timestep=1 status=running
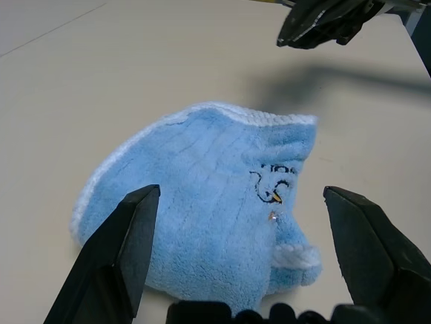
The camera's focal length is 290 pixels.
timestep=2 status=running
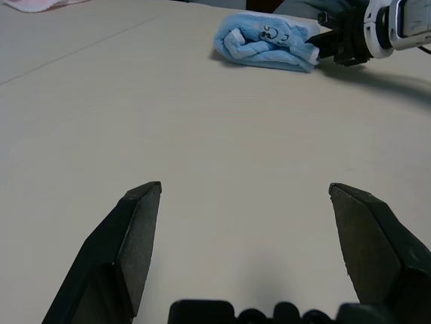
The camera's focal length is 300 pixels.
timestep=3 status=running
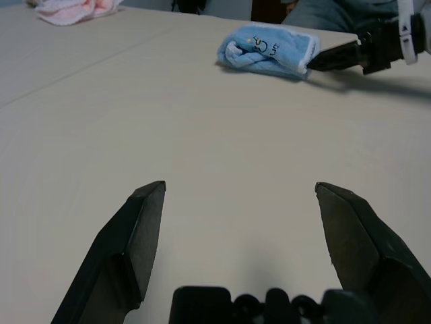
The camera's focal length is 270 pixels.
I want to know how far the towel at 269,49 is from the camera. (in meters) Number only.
0.418
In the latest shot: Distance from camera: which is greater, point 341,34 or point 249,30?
point 341,34
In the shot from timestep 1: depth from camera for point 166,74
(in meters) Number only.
0.383
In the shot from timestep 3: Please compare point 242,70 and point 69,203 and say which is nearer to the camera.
point 69,203
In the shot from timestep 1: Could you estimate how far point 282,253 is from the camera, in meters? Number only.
0.170
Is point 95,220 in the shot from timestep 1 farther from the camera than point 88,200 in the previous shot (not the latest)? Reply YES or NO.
NO
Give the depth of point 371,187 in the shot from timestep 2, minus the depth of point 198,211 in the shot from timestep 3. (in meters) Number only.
0.034
